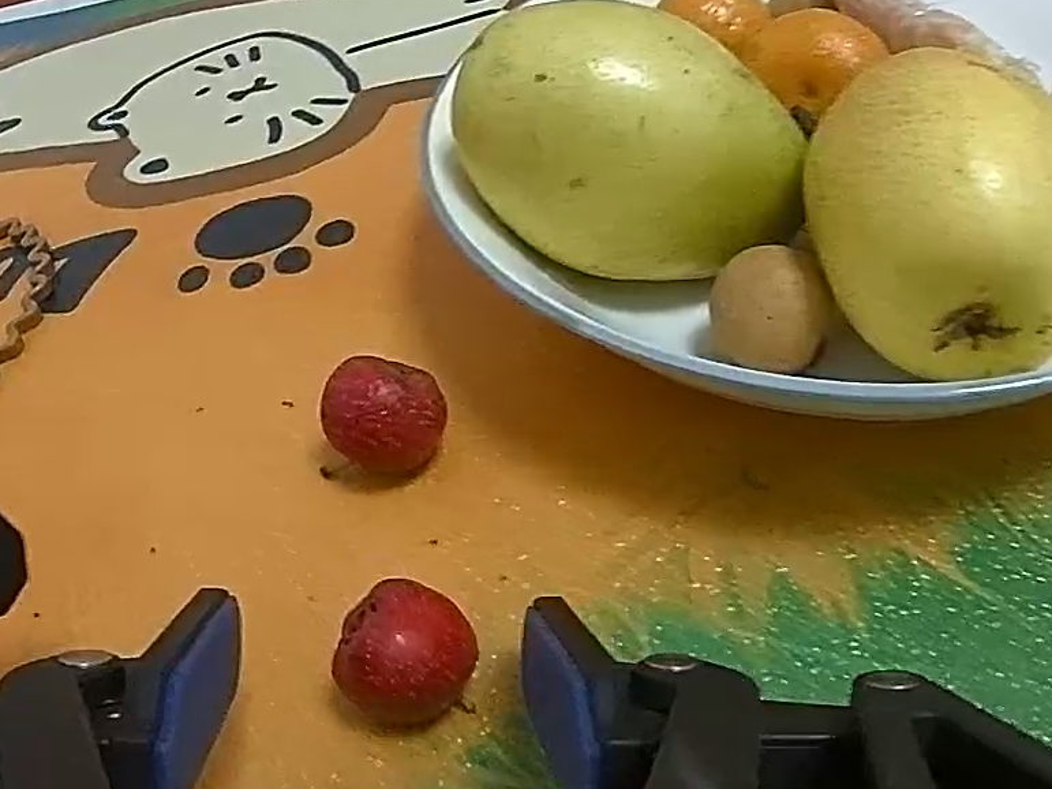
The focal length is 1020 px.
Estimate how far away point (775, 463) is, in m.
0.194
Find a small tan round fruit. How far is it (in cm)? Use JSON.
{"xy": [770, 298], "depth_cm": 18.7}
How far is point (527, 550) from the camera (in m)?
0.197
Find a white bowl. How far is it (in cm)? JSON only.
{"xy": [1034, 7], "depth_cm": 23.6}
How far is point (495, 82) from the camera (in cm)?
20.5
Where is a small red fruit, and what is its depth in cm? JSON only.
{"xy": [405, 654], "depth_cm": 16.4}
